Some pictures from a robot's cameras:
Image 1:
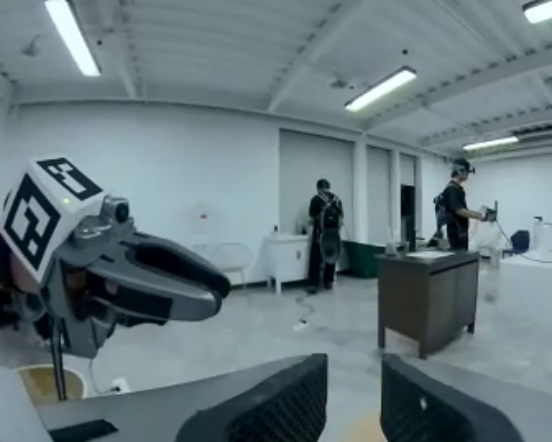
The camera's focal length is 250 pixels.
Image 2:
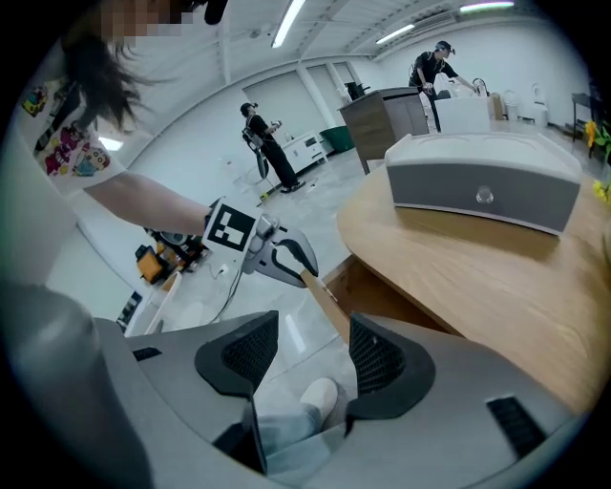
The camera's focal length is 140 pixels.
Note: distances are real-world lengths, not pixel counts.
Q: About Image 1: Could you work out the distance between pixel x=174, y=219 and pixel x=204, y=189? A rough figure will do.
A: About 0.6 metres.
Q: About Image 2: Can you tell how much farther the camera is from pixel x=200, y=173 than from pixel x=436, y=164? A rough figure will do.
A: Roughly 2.4 metres farther from the camera.
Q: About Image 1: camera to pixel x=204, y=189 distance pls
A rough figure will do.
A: Close to 3.7 metres.
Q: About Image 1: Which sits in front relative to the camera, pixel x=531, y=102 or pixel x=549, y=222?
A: The closer one is pixel x=531, y=102.
